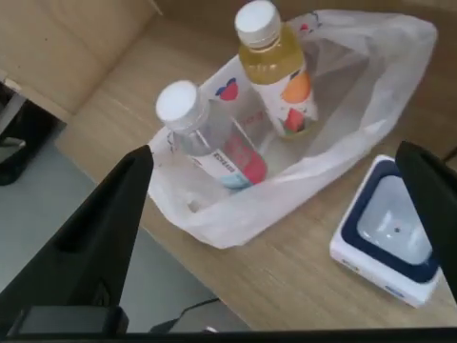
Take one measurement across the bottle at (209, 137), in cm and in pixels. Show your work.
Physical size ≈ 5.0 cm
Edge pixels: (189, 156), (231, 117)
Size in the image = √((231 - 189)² + (156 - 117)²) = 57 px
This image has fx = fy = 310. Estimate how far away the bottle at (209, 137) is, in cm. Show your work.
Depth = focal length × physical size / size in the image = 310 × 5.0 / 57 = 27.2 cm
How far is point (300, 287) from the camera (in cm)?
34.1
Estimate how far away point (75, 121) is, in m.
0.59
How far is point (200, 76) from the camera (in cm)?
52.7
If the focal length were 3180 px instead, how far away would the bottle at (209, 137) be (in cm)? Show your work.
Depth = focal length × physical size / size in the image = 3180 × 5.0 / 57 = 278.9 cm
